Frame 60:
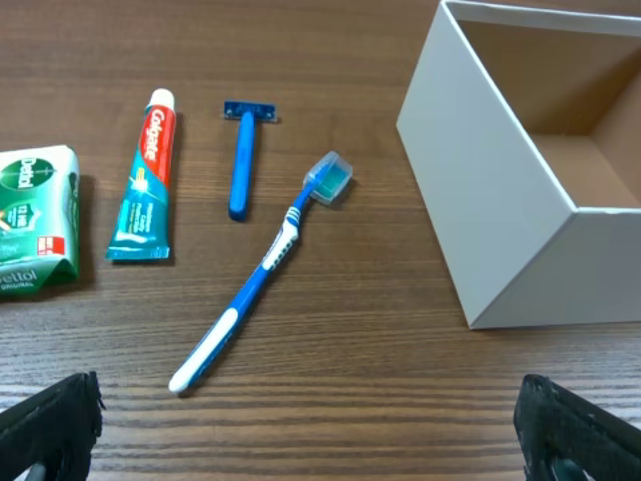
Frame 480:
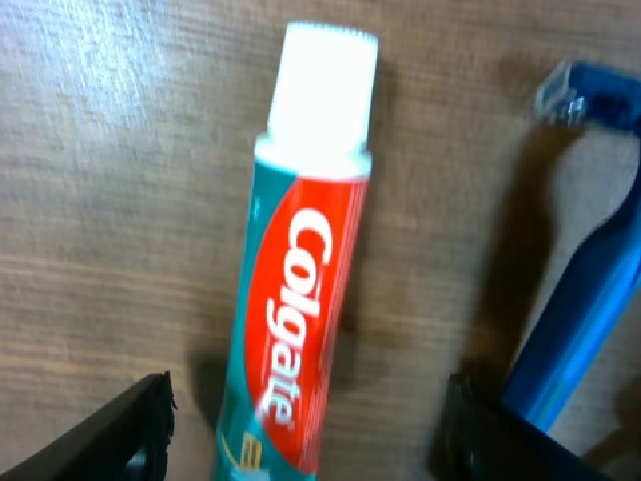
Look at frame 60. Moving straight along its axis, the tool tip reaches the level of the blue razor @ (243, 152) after 224 mm.
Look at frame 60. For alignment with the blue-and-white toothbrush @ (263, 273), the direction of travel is left.
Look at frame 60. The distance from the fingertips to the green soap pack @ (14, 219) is 205 mm.
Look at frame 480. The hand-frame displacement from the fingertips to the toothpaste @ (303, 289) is 1 mm left, 29 mm up and 3 mm back.
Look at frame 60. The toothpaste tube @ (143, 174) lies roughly 216 mm from the fingertips.
